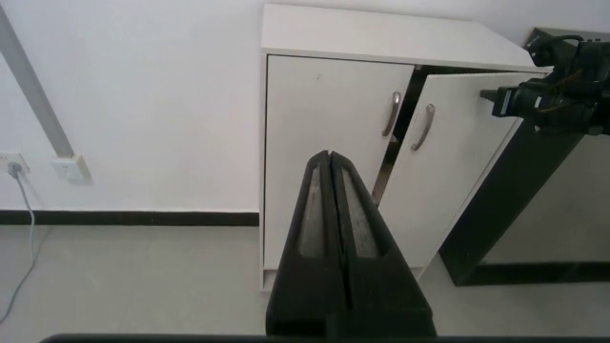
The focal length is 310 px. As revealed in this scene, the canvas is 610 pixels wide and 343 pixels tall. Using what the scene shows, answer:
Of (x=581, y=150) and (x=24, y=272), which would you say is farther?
(x=24, y=272)

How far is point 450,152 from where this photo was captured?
64.1 centimetres

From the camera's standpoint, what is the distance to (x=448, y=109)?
569 mm

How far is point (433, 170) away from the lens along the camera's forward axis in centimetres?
67.0

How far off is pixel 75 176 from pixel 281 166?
0.70m

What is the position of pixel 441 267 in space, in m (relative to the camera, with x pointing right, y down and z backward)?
(0.491, 0.330, -1.099)

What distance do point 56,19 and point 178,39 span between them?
24.8 centimetres

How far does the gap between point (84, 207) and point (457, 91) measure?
3.746ft

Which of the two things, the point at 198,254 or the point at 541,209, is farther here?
the point at 198,254

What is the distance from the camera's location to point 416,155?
637 millimetres

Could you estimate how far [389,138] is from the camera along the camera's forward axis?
0.60 meters

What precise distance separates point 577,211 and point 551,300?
426 millimetres

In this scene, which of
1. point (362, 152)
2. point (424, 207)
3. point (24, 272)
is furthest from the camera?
point (24, 272)

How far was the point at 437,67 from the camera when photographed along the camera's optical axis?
528 millimetres

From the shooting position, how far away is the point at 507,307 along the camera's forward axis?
1024 mm

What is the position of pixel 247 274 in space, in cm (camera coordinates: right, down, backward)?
(-18.0, 32.5, -100.8)

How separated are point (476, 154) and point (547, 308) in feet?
2.54

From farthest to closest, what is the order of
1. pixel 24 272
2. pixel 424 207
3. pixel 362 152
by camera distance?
1. pixel 24 272
2. pixel 424 207
3. pixel 362 152

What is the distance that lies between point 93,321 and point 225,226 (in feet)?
1.50

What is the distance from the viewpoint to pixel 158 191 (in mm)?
1010

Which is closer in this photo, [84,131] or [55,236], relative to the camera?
[84,131]

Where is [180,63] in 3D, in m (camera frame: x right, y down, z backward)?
(-0.292, -0.265, -0.746)

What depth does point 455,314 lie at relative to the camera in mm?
989
